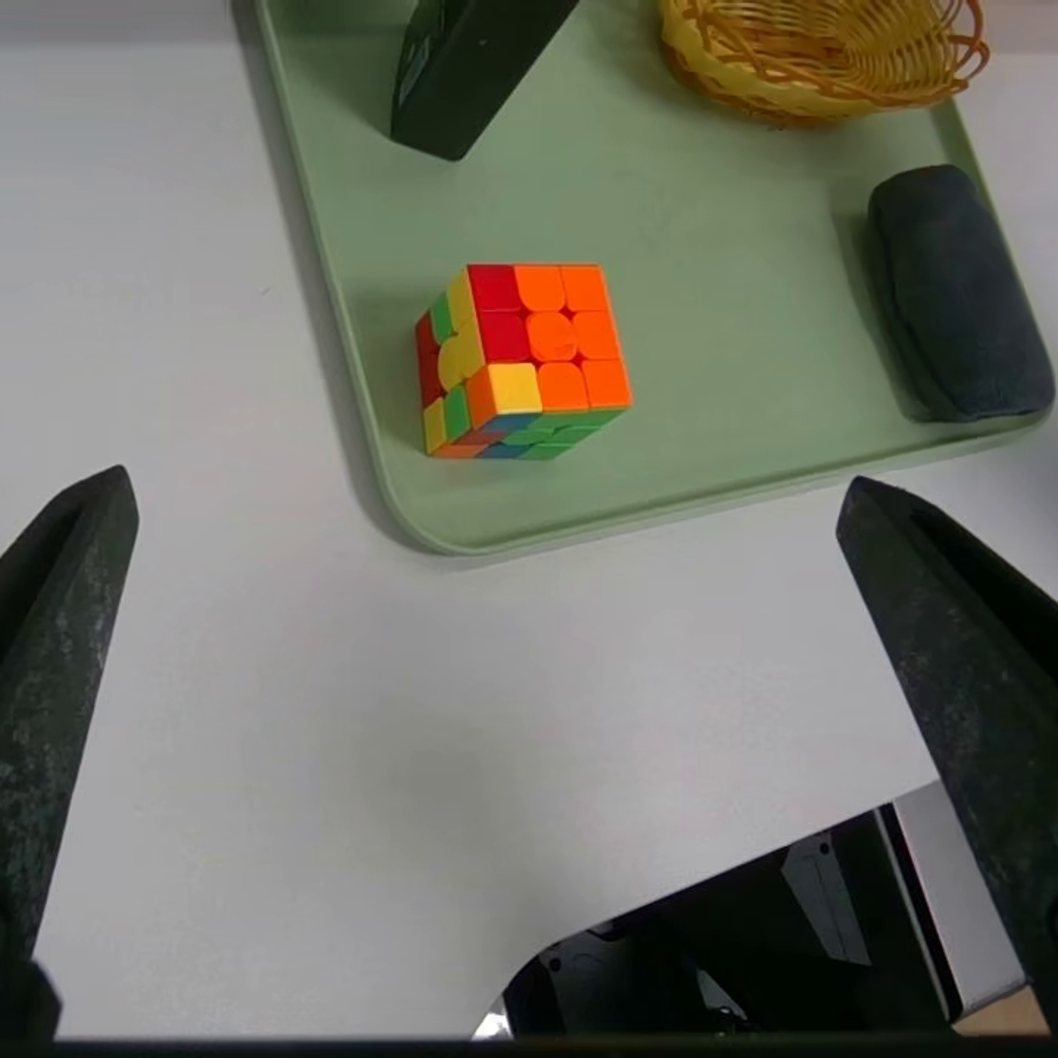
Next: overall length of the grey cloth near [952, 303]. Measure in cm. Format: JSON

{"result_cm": 12.2}

